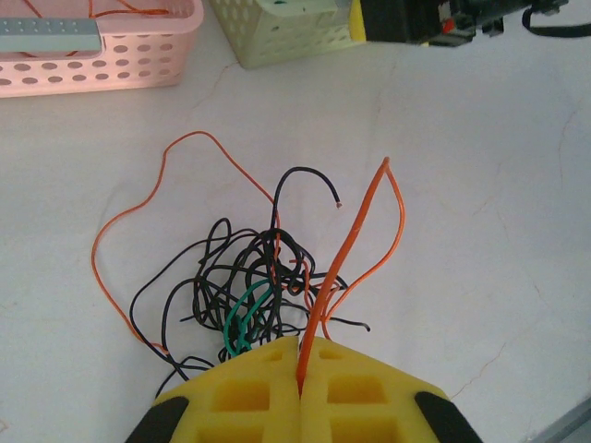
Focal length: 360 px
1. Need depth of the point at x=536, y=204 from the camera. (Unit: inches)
approximately 16.6 in
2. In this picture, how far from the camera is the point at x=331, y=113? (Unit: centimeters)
approximately 35.1 cm
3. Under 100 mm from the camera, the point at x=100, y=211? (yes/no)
no
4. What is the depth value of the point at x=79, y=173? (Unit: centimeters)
approximately 25.9 cm
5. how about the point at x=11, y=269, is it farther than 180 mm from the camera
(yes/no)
yes
